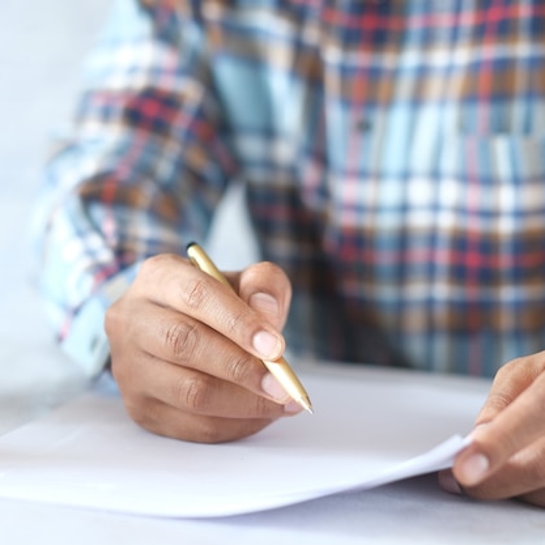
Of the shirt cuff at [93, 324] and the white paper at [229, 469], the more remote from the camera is the shirt cuff.
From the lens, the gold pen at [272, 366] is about 750 mm away.
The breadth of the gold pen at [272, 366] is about 11 mm.
